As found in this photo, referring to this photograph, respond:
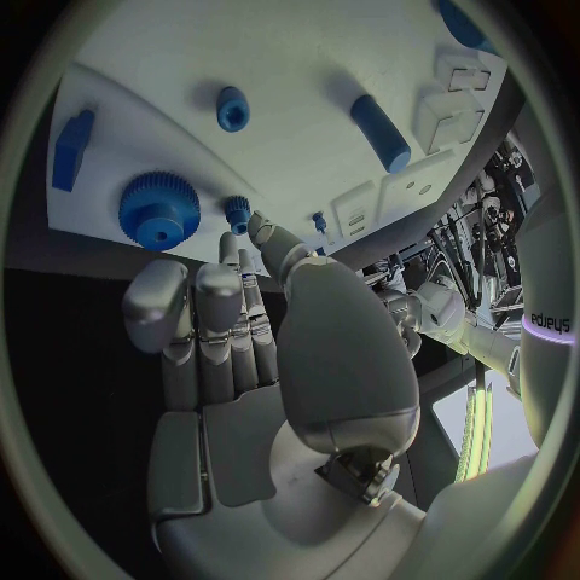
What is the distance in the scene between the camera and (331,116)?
0.071 meters

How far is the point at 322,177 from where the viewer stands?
12.5 cm

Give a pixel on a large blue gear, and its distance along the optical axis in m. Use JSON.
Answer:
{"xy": [160, 209], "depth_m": 0.080}

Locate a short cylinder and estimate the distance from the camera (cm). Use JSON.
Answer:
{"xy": [381, 129], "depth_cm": 5.7}

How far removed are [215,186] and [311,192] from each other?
3.39 inches

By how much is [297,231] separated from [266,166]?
0.116 metres

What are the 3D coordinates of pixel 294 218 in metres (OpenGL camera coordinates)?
(0.010, 0.065, -0.176)

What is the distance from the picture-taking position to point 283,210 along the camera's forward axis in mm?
158

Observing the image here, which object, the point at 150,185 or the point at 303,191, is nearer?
the point at 150,185

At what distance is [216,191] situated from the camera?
0.108 metres

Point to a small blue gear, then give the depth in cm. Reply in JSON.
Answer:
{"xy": [238, 214], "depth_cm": 11.7}

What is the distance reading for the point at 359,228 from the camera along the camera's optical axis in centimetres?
24.0

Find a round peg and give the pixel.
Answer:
(232, 108)

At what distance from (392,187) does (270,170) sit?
0.505 feet

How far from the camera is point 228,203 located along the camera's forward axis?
12.0 centimetres

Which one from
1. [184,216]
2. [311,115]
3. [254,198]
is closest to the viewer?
[311,115]

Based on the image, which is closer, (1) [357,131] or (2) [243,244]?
(1) [357,131]

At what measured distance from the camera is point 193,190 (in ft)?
0.317

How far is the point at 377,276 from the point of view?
1.528 m

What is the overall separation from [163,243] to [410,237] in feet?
2.066

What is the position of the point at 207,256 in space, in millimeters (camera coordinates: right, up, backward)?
(-94, 32, -182)

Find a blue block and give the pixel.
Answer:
(75, 146)
